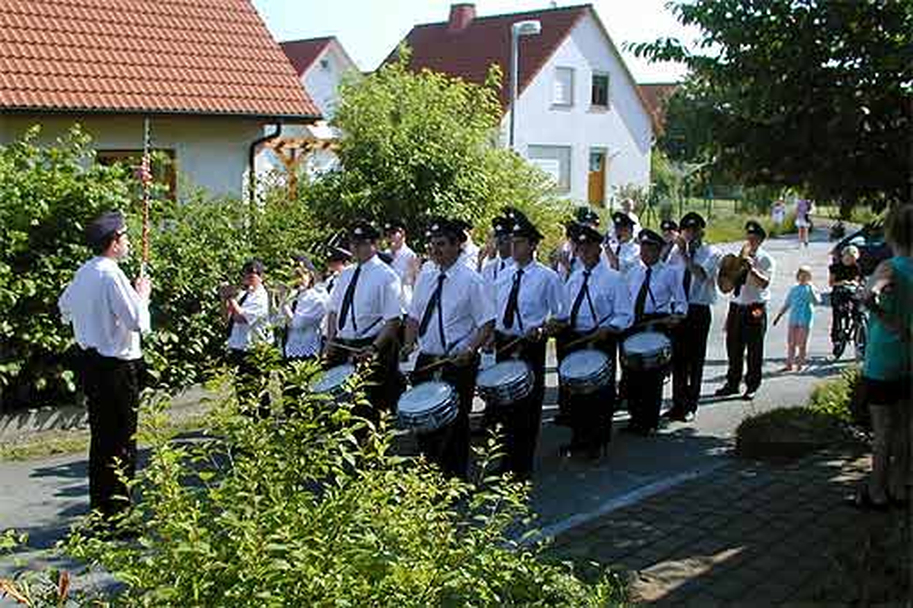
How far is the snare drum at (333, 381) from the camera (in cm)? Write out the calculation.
Edges: (312, 390), (354, 366)
Real size ≈ 35.0 cm
Size in pixels = √((354 - 312)² + (390 - 366)²) = 48 px
Focal length ≈ 1090 px
Distance = focal length · real size / size in pixels = 1090 · 35.0 / 48 = 794.8 cm
